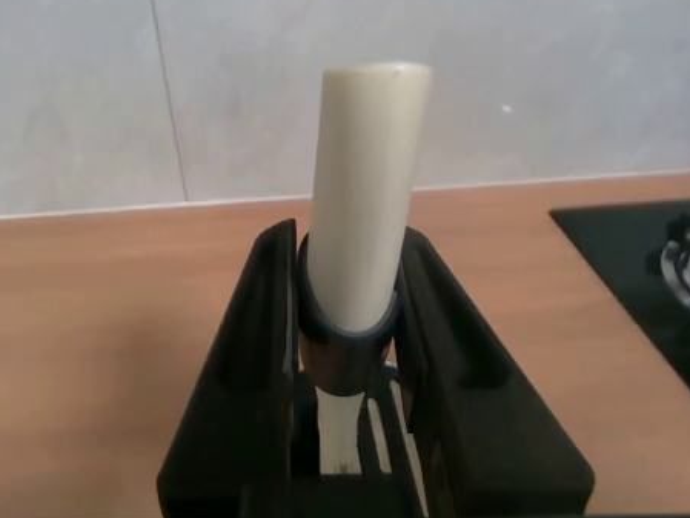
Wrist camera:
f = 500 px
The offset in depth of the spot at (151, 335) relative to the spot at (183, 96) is -0.083 m.
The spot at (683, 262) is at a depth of 0.649 m.
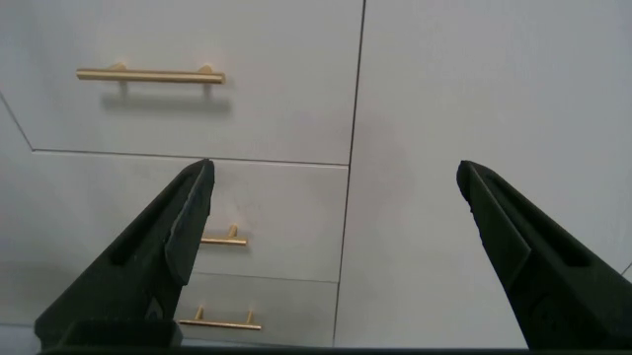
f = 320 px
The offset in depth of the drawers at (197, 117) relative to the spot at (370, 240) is -0.097 m.
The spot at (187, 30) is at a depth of 0.284 m.
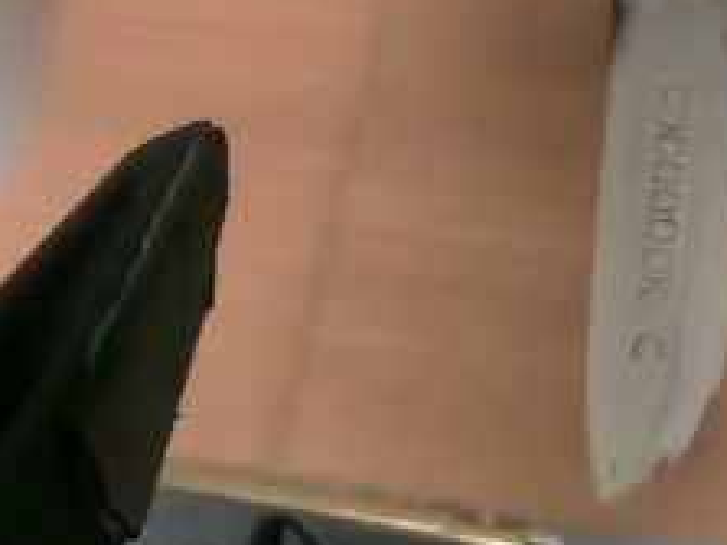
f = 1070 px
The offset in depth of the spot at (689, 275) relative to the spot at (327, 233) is -0.048 m.
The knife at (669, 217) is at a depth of 0.299 m.
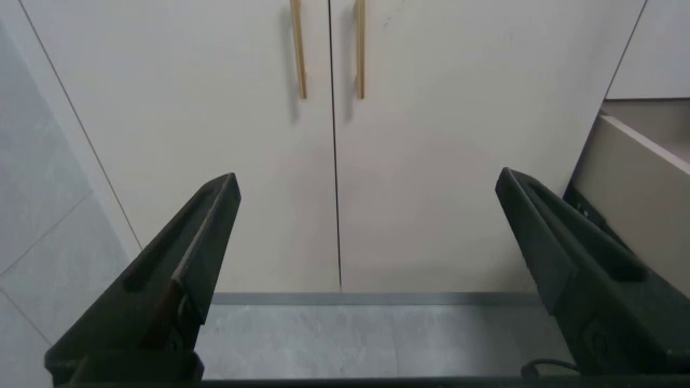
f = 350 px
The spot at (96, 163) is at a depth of 0.587 m.
